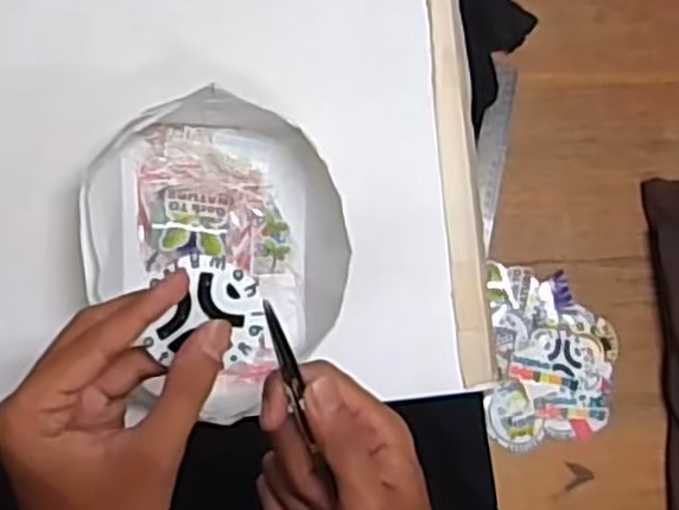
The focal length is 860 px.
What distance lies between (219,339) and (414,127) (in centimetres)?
28.5

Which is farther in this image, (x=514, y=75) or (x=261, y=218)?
(x=514, y=75)

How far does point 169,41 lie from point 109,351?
0.967 ft

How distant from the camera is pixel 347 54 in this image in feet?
2.027

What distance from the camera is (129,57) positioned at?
1.936ft

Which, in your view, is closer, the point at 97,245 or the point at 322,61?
the point at 97,245

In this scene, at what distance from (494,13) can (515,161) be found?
13.9 cm

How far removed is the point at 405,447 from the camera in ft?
1.398

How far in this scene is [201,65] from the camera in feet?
1.968

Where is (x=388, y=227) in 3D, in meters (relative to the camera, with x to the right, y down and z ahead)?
(0.035, -0.019, 0.608)

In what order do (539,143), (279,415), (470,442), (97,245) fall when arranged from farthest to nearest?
1. (539,143)
2. (470,442)
3. (97,245)
4. (279,415)

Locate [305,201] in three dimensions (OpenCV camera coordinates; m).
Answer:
(-0.023, -0.036, 0.585)

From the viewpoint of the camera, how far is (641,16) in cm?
86.1

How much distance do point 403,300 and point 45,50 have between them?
294 mm

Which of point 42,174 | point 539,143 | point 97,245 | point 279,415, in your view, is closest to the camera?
point 279,415

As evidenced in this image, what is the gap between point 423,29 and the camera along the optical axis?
62.6cm

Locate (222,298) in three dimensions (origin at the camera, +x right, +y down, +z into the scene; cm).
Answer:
(-5.3, 2.0, 39.2)

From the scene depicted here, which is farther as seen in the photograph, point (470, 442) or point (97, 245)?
point (470, 442)

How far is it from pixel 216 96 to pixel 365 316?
0.181 meters

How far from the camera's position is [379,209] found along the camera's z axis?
60.8 cm

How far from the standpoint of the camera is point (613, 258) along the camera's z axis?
2.688 feet

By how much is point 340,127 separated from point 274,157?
0.056 m

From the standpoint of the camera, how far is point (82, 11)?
23.04 inches
